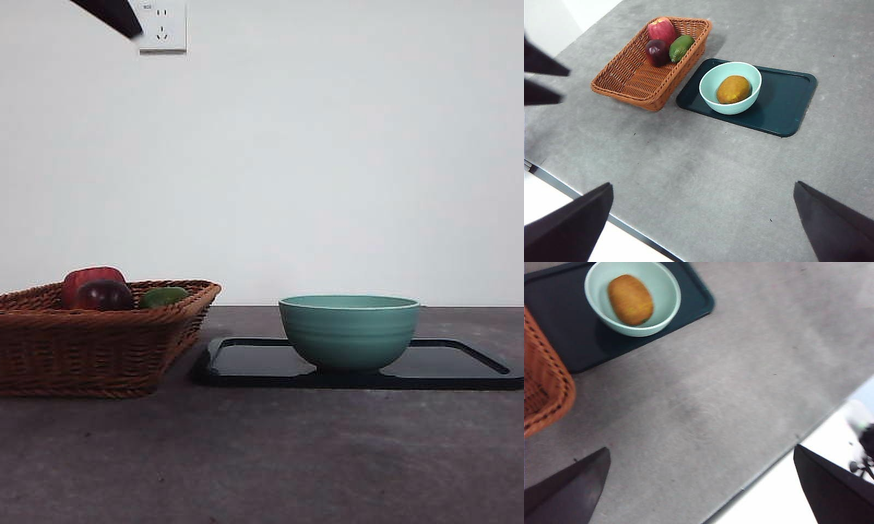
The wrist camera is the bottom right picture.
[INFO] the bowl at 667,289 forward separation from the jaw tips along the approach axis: 294 mm.
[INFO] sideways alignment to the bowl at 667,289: 54 mm to the left.
